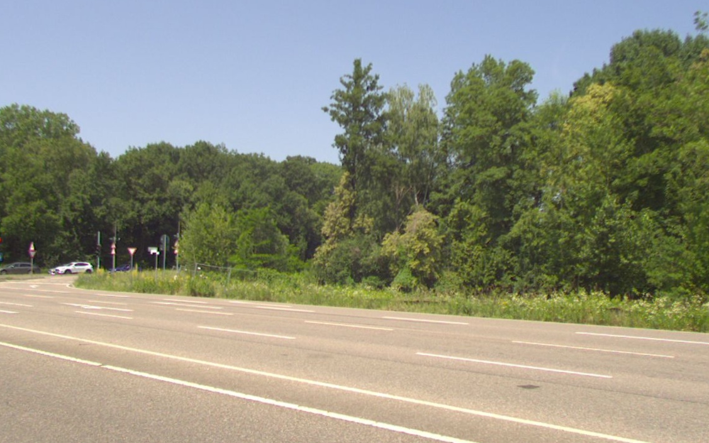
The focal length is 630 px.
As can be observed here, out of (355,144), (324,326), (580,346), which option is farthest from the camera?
(355,144)

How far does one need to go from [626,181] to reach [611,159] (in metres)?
8.33

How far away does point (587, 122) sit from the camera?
44.5 meters

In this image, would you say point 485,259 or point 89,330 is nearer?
point 89,330

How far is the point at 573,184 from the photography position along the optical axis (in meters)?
45.1

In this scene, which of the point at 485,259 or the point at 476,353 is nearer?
the point at 476,353

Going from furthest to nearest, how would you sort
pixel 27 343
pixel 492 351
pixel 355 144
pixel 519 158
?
pixel 355 144 → pixel 519 158 → pixel 492 351 → pixel 27 343

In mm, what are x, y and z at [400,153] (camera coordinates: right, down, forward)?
(5040, -7285, 69665)

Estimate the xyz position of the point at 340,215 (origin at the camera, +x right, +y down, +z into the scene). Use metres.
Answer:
(-1.31, -0.51, 59.78)

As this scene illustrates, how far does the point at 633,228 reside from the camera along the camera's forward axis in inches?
1934

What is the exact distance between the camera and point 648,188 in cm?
4899

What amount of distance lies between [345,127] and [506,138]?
18515 mm

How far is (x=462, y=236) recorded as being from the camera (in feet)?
200

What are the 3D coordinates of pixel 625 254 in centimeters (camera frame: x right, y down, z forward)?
(1860, 222, 4426)

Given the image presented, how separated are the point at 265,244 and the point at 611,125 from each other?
32222mm

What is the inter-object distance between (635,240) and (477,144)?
1360cm

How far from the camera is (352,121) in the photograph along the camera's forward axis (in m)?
63.9

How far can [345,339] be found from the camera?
1303 cm

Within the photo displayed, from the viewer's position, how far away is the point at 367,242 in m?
56.0

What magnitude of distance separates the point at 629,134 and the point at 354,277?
24.9 m

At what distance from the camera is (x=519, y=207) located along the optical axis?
49616mm

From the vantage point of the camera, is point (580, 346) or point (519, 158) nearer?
point (580, 346)

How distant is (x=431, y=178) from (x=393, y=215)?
5.97 meters
